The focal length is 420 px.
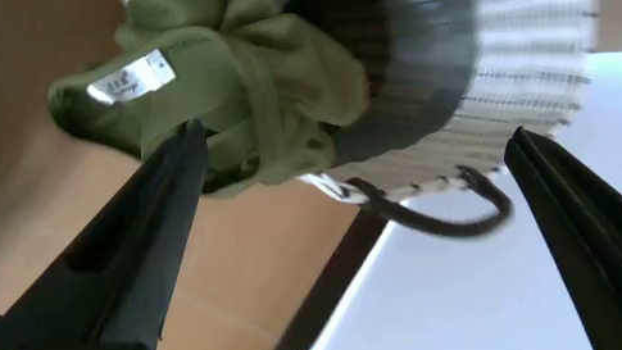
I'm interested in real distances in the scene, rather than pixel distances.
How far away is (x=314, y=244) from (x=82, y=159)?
0.440 meters

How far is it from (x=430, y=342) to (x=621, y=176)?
1.281 feet

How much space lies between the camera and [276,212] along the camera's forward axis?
2.570 feet

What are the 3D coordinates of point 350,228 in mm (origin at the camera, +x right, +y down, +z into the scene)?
(88, 115, 897)

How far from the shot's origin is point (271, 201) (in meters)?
0.771

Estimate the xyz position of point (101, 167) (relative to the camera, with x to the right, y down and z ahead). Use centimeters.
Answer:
(-29.7, -1.1, 61.5)

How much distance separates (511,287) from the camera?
63.2cm

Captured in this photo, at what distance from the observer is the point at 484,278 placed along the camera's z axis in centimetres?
66.4

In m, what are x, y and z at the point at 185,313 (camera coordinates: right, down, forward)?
(-0.214, 0.239, 0.741)

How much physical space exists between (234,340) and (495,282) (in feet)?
1.578

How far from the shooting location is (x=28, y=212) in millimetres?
586

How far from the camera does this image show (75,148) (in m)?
0.595

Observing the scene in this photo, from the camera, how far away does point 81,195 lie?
61.2 centimetres

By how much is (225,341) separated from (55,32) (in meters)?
0.577

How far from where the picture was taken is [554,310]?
58.1 centimetres

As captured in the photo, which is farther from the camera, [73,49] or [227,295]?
[227,295]

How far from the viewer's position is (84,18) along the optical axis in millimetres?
565

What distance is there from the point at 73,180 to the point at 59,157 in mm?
37

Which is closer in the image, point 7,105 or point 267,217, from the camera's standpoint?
point 7,105

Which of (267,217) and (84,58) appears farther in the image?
(267,217)

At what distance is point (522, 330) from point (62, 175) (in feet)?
2.259
